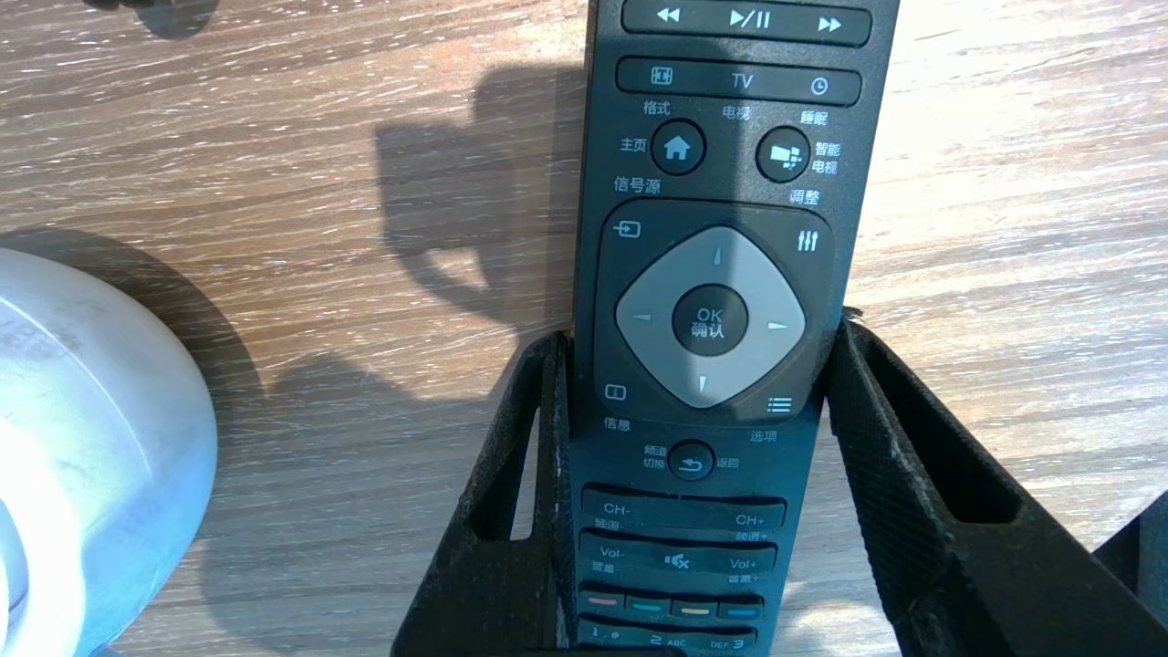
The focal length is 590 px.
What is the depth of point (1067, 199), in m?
0.117
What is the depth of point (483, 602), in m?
0.064
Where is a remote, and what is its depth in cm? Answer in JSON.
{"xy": [735, 85], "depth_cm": 9.2}
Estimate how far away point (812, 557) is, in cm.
14.6
